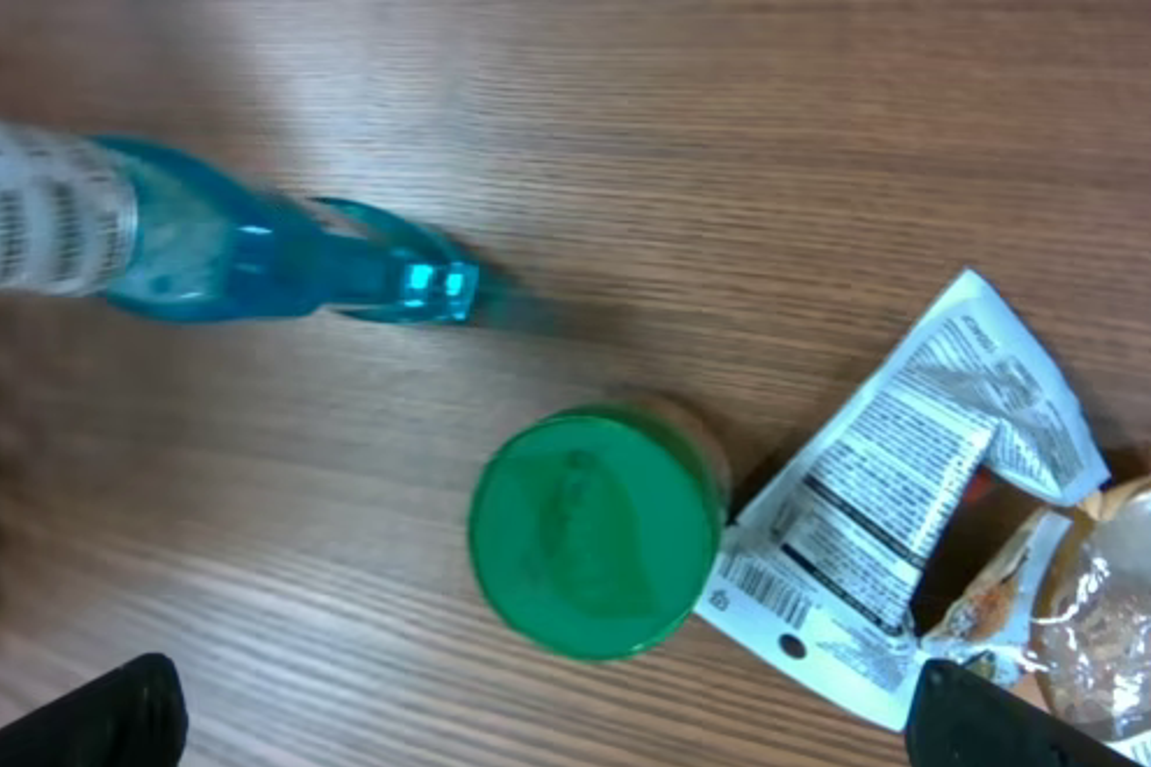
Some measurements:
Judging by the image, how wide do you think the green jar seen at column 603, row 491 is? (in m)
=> 0.066 m
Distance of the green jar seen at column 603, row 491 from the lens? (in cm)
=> 19.3 cm
